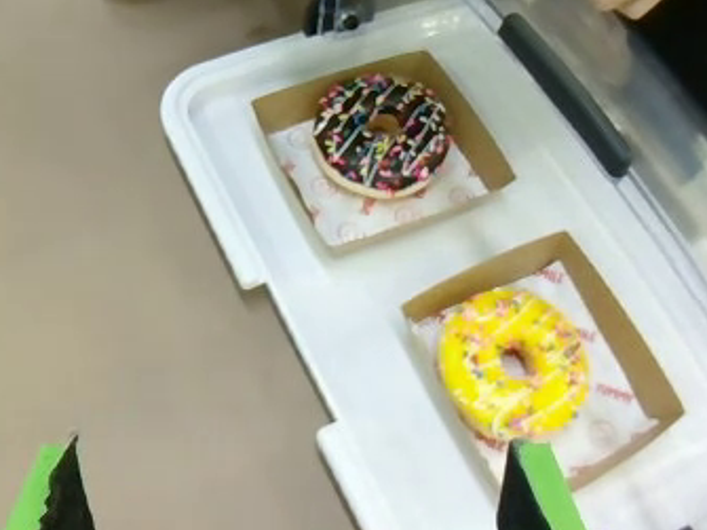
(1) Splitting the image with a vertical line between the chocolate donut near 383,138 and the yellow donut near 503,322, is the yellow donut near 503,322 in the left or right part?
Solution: right
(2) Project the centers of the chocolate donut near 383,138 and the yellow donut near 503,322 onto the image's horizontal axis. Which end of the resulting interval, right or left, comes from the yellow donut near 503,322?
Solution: right
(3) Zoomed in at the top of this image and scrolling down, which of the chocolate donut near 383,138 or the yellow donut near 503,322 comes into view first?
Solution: the chocolate donut
